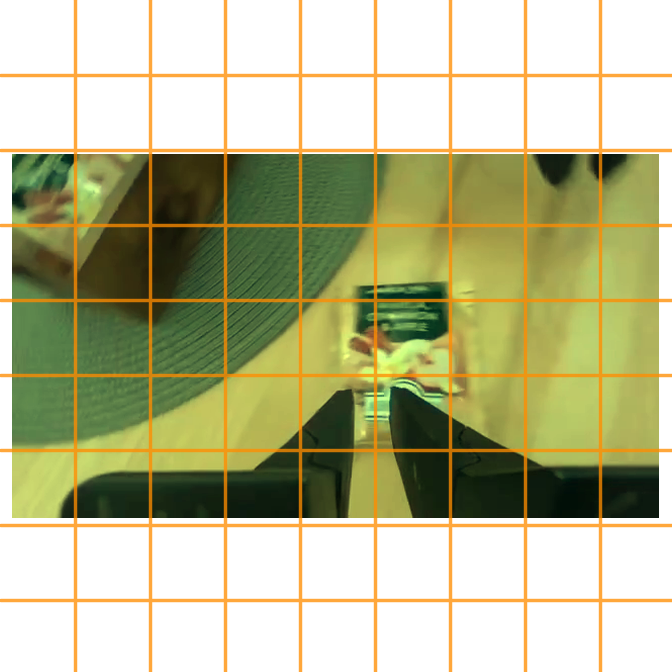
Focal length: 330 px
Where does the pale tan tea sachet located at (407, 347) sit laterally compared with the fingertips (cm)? right by 2.2 cm
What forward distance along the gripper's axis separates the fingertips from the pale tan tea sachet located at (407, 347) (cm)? 4.4 cm
